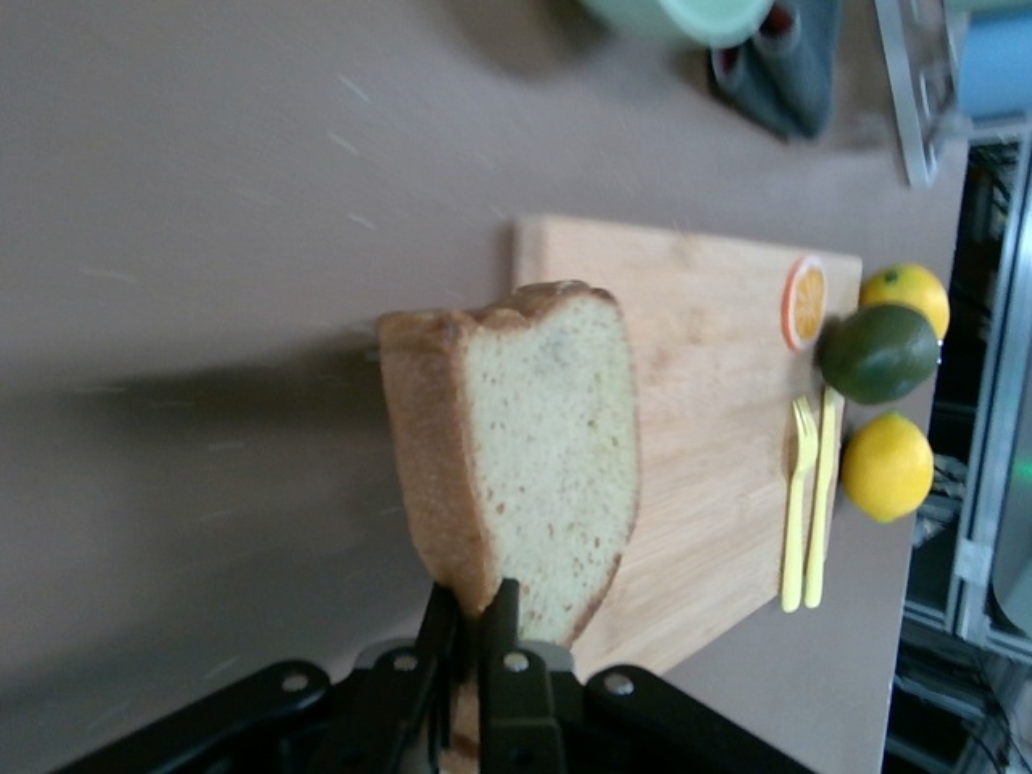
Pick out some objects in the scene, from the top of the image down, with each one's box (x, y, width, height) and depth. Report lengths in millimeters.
- gray cloth: [711, 0, 131, 139]; 316 mm
- blue container: [958, 10, 74, 109]; 412 mm
- wooden cutting board: [514, 216, 347, 460]; 339 mm
- orange slice: [782, 255, 44, 97]; 387 mm
- yellow lemon: [859, 263, 91, 77]; 448 mm
- green avocado: [818, 303, 122, 102]; 382 mm
- yellow knife: [805, 385, 38, 223]; 455 mm
- yellow fork: [780, 397, 39, 216]; 405 mm
- yellow lemon: [840, 411, 94, 111]; 487 mm

